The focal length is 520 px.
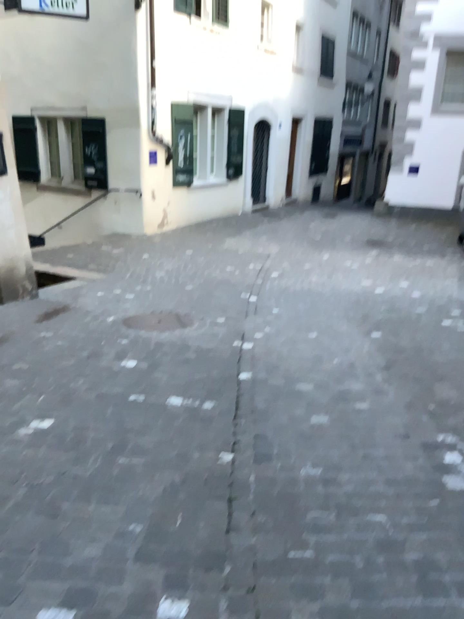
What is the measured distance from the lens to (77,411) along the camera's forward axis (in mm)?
2934

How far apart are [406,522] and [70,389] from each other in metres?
2.11

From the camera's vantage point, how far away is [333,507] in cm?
212

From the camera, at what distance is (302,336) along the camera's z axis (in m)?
4.70

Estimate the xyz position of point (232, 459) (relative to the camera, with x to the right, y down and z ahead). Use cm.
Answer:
(0, 76, 250)

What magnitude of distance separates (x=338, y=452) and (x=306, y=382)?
1.02 m

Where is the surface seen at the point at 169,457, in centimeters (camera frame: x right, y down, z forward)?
(-30, 75, 250)

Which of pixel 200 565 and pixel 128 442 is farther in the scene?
pixel 128 442

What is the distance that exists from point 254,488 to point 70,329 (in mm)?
2739

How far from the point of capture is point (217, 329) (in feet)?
15.9

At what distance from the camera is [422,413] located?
306 centimetres

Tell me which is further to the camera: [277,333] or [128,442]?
[277,333]

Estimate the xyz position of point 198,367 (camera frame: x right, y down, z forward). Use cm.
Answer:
(-24, 48, 382)

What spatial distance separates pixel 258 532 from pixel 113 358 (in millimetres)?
2198

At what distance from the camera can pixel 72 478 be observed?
2234mm

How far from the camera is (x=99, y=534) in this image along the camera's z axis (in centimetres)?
189

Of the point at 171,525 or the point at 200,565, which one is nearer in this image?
the point at 200,565

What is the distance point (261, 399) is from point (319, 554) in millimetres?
1471

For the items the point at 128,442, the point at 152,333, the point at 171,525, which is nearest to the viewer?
the point at 171,525

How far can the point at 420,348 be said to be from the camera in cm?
433

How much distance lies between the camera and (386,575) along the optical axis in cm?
174

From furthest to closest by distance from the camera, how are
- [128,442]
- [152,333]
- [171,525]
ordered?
[152,333] > [128,442] > [171,525]

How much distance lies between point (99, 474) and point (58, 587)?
2.24ft
